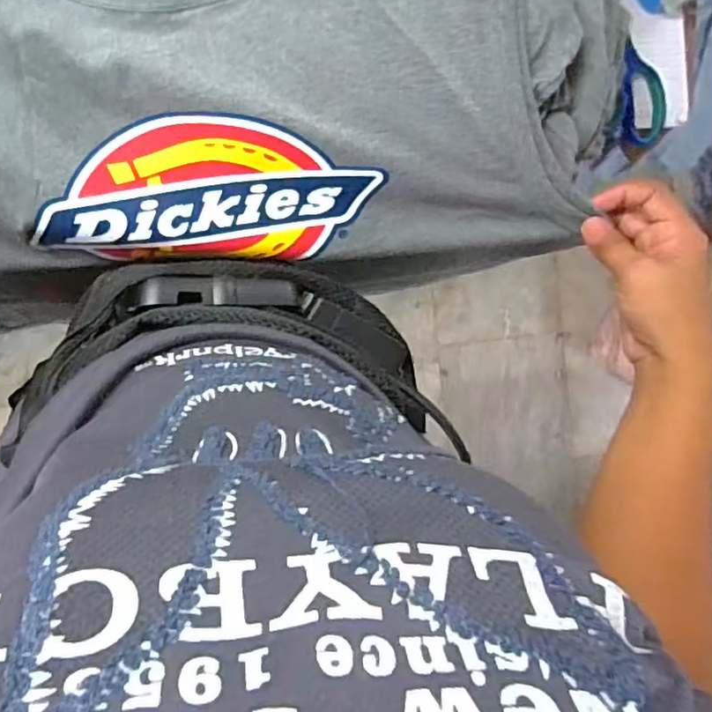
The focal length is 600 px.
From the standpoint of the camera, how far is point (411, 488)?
0.229 metres

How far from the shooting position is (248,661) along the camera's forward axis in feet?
0.567

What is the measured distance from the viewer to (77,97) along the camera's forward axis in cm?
32.8

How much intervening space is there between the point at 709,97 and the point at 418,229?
565 millimetres

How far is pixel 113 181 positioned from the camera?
35.7 centimetres

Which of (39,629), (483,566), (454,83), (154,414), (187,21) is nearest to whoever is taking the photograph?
(39,629)

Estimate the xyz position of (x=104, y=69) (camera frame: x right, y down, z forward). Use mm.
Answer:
(-150, -172, 317)

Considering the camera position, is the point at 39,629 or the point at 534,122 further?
the point at 534,122

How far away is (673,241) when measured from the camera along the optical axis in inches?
16.53

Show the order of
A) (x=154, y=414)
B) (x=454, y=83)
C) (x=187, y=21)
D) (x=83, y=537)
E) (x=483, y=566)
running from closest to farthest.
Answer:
(x=83, y=537) < (x=483, y=566) < (x=154, y=414) < (x=187, y=21) < (x=454, y=83)

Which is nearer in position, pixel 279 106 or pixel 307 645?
pixel 307 645

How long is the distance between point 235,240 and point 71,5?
0.588 feet

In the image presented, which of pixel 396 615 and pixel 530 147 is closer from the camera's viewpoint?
pixel 396 615

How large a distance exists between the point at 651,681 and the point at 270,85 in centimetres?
32.6

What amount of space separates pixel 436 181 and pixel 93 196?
228mm

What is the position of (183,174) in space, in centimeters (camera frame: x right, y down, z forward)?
(-11.5, -12.1, 37.1)

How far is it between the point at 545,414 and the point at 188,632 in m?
1.451

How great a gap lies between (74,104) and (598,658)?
0.362 metres

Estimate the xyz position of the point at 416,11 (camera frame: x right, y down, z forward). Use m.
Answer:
(0.035, -0.209, 0.351)

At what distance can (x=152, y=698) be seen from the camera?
6.37 inches

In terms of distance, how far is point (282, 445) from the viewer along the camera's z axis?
0.918 feet

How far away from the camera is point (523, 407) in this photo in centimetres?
154.0

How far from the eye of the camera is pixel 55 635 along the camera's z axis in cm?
16.7
